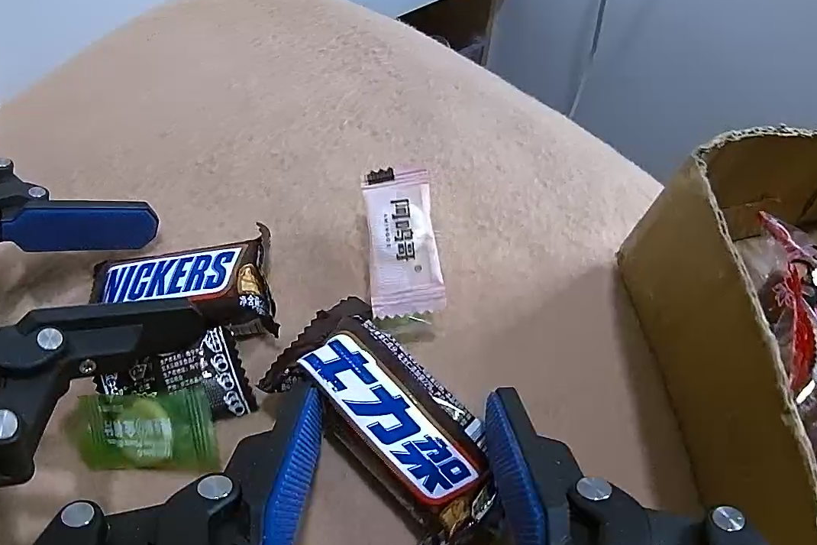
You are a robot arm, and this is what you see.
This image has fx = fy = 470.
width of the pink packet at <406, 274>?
0.020 m

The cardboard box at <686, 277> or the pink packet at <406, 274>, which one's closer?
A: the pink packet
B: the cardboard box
B: the cardboard box

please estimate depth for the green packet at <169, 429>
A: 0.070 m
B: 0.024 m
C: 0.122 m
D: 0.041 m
C: 0.122 m

